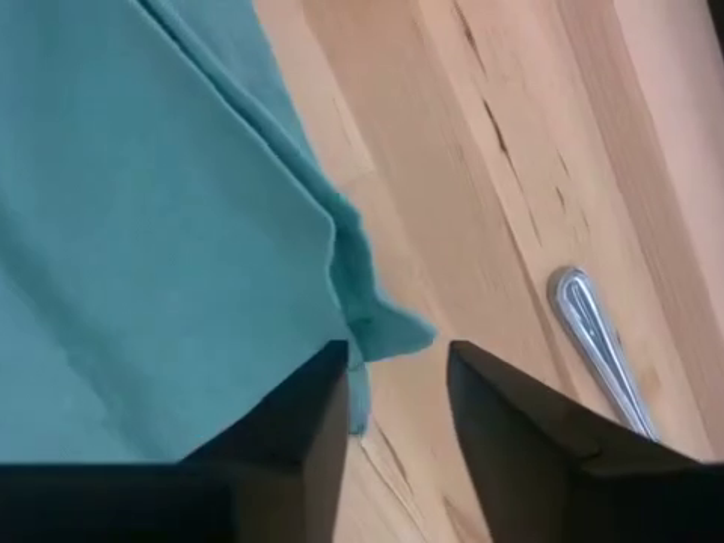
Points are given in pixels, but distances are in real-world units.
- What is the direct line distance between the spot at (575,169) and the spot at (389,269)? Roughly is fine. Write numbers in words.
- Ten centimetres.
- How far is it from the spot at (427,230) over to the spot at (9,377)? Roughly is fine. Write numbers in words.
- Fifteen centimetres.
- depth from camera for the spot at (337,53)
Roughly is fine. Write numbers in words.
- Eighteen centimetres.
